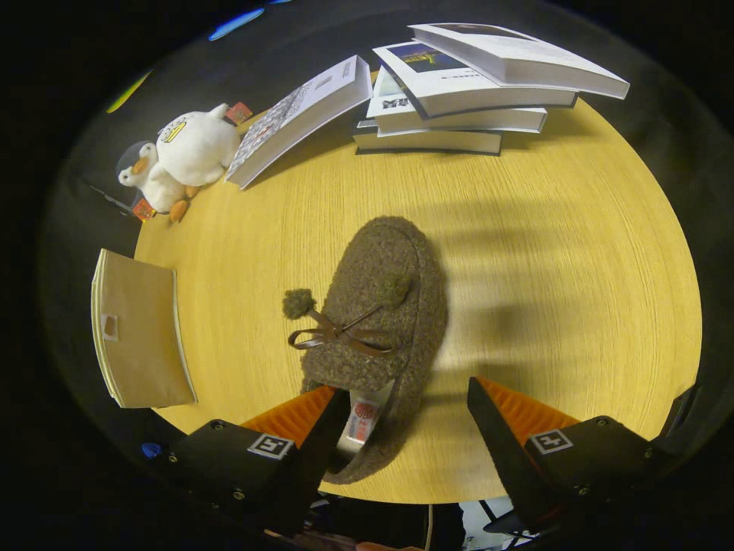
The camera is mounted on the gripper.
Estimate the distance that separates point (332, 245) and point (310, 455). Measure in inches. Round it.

roughly 8 in

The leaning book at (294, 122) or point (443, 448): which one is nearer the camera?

point (443, 448)

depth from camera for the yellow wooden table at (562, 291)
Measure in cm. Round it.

roughly 16 cm

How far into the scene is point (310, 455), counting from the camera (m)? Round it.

roughly 0.08 m

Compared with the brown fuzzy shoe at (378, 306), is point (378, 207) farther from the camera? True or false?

true

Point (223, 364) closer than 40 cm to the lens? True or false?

true

